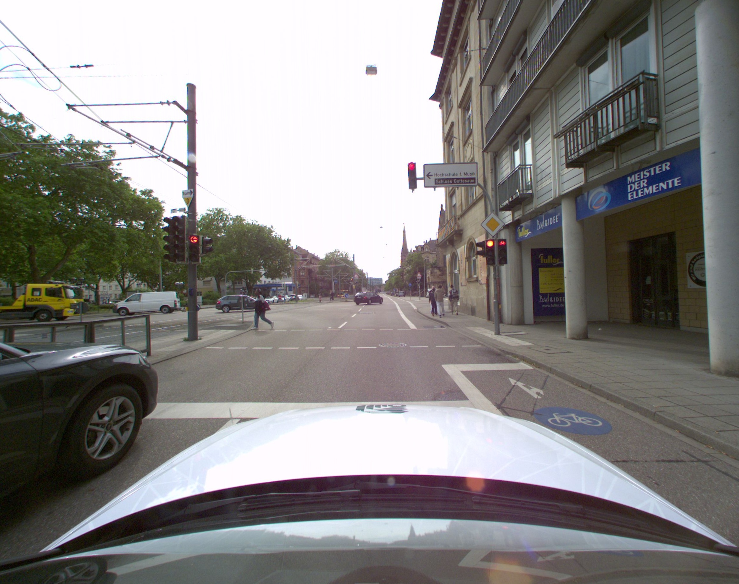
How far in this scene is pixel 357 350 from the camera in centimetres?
785

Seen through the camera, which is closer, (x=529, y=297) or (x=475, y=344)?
(x=475, y=344)

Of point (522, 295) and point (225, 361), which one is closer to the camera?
point (225, 361)

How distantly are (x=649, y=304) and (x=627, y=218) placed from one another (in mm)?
3075

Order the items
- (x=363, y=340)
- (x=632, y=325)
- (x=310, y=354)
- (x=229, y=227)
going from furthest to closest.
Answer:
(x=229, y=227) → (x=632, y=325) → (x=363, y=340) → (x=310, y=354)

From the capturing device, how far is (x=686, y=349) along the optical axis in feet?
20.9

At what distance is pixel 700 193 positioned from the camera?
4.73m

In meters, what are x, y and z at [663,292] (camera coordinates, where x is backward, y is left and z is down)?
(-10.35, -10.11, 0.01)

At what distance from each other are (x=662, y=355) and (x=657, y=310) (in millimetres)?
5889

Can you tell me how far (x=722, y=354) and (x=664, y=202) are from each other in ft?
23.4

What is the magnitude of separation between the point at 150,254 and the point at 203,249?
119ft

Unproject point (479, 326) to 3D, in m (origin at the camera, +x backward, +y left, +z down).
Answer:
(-12.00, -4.32, 1.34)

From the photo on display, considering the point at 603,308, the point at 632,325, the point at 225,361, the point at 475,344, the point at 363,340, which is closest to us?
the point at 225,361

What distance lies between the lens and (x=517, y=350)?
7008mm

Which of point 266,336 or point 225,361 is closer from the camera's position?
point 225,361

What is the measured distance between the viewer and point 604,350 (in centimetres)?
650

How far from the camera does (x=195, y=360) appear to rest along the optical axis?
6.85 meters

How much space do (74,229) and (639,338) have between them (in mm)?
43142

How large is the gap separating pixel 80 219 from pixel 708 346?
4001cm

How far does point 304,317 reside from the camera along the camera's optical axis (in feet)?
61.2

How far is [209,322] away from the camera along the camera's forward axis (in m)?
16.5

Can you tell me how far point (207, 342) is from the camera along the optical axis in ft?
29.8

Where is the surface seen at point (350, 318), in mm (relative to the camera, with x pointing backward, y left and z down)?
(-17440, 1070, 1487)
